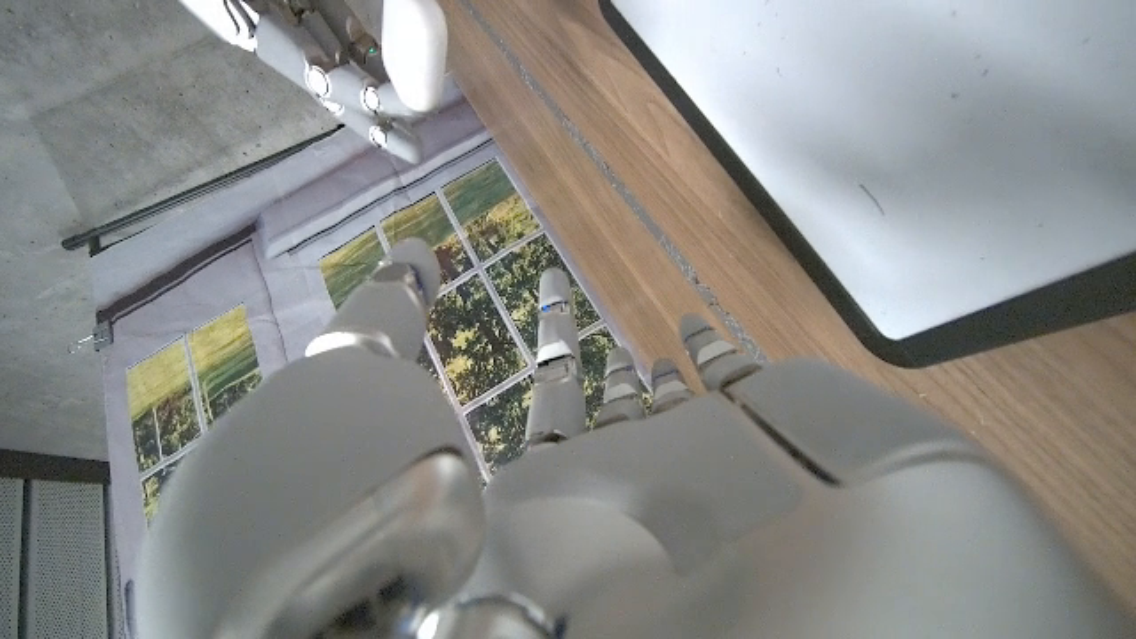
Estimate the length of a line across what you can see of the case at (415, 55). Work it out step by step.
Real size ≈ 3.2 cm
Edge pixels: (382, 55), (446, 55)
Apparent size = 446 - 382 = 64 px
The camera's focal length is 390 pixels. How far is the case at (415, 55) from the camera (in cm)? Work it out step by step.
Distance = focal length * real size / apparent size = 390 * 3.2 / 64 = 19.5 cm
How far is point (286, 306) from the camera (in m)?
0.696
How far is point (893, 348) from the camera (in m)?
0.183
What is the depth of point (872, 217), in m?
0.164
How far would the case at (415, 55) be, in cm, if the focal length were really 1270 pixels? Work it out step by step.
Distance = focal length * real size / apparent size = 1270 * 3.2 / 64 = 63.5 cm
